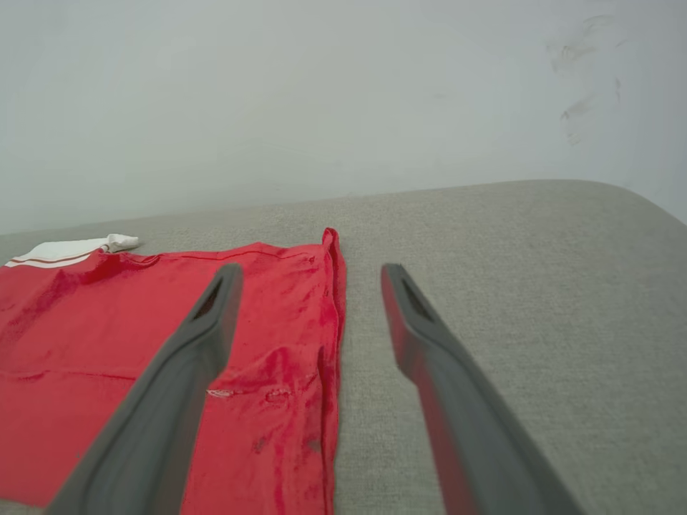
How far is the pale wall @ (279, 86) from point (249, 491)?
0.52 m
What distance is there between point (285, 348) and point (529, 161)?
0.55 m
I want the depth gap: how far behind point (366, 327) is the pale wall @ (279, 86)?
0.27 m
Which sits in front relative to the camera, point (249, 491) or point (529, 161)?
point (249, 491)
